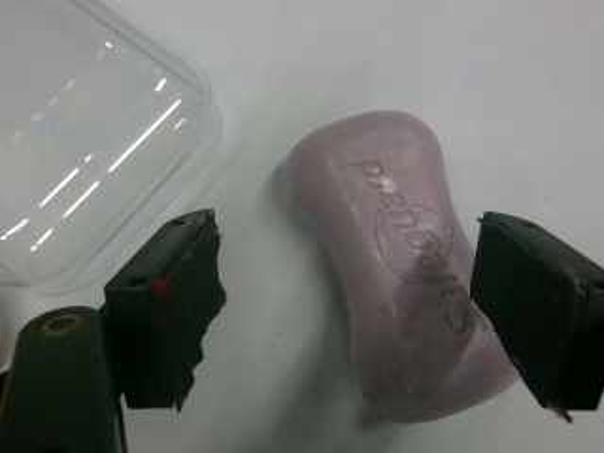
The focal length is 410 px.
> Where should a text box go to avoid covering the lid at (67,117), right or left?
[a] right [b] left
a
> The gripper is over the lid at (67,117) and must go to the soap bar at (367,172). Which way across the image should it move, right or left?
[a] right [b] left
a
